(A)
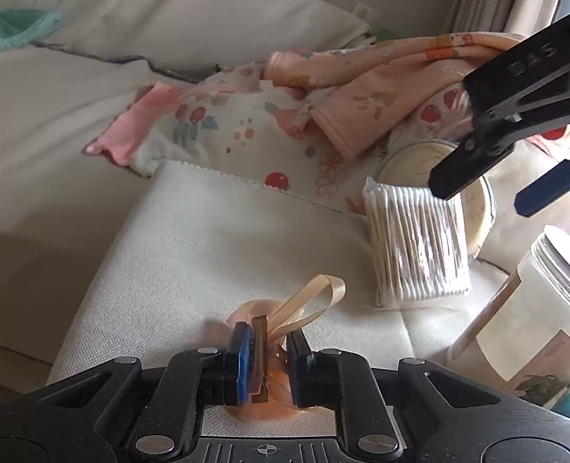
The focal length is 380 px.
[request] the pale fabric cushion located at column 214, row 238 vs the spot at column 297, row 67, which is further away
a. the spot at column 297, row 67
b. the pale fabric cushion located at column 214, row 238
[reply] a
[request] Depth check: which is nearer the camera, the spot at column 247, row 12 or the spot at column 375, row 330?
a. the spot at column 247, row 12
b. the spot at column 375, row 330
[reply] b
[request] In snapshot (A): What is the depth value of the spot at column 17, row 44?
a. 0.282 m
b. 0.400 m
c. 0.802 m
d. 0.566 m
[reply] d
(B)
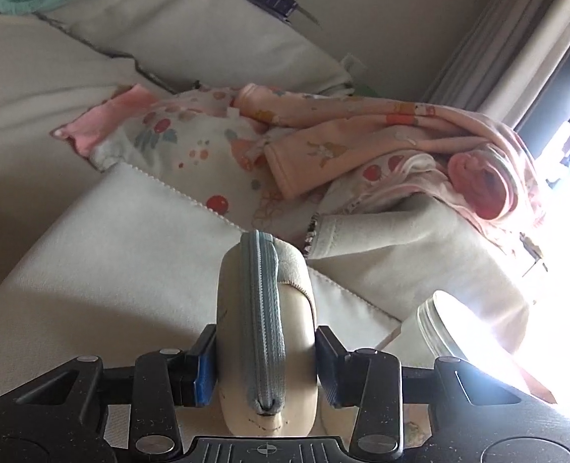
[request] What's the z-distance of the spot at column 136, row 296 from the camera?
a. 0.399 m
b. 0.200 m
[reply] b
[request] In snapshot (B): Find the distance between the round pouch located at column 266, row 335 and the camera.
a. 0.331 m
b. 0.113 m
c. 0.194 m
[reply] b
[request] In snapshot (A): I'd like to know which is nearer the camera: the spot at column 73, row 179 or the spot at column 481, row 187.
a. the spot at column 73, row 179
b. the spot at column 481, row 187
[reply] b
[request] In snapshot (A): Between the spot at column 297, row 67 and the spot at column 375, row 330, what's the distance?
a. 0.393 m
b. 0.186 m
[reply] a
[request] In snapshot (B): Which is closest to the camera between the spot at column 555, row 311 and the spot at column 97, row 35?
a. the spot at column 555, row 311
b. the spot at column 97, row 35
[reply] b
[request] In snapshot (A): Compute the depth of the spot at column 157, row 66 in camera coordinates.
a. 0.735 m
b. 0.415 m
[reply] a
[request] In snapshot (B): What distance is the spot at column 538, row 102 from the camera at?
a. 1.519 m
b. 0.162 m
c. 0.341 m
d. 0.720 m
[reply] d
